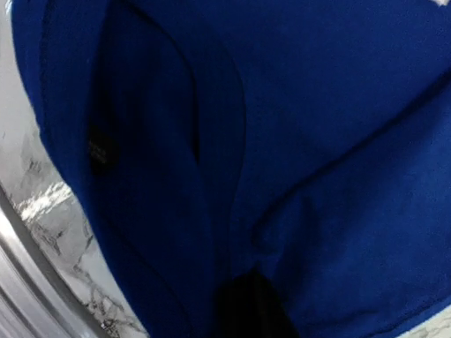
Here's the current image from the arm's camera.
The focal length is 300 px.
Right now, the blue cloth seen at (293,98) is 7.3 centimeters from the gripper tips.
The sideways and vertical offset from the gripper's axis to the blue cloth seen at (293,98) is 2.7 centimeters to the right and 5.8 centimeters up.
